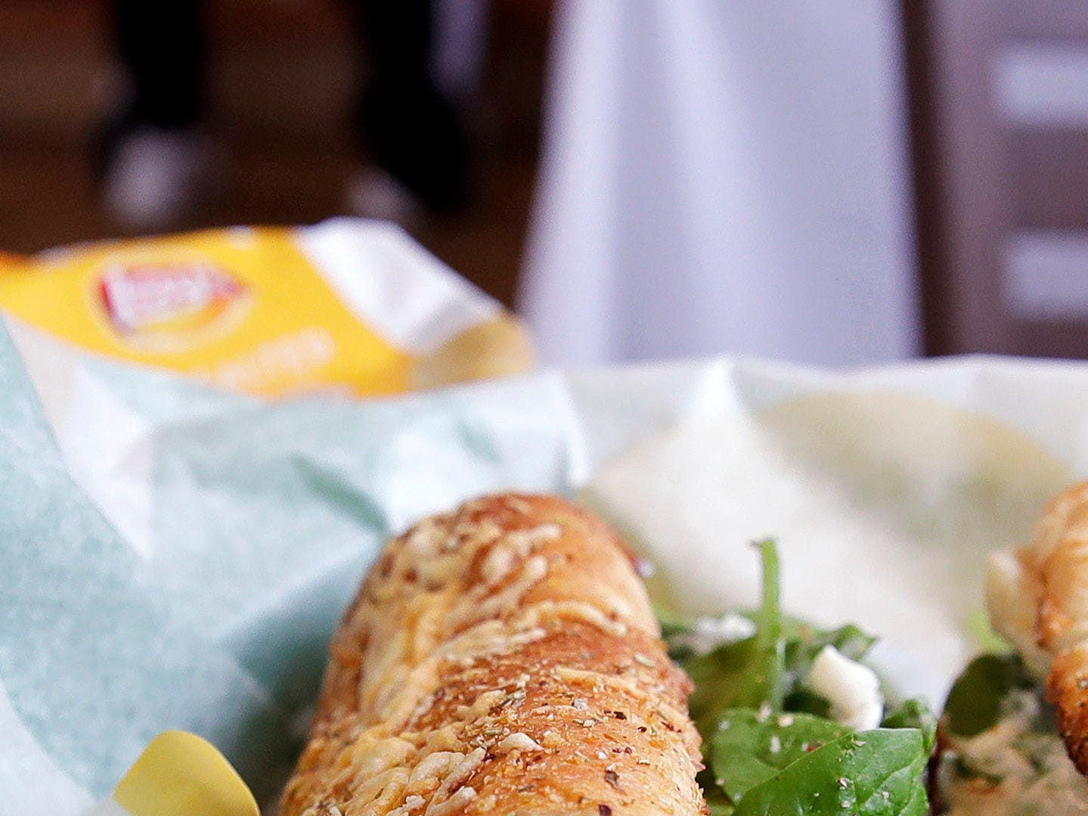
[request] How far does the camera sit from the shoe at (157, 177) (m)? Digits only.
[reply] 3.02
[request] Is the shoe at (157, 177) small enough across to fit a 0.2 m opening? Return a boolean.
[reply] true
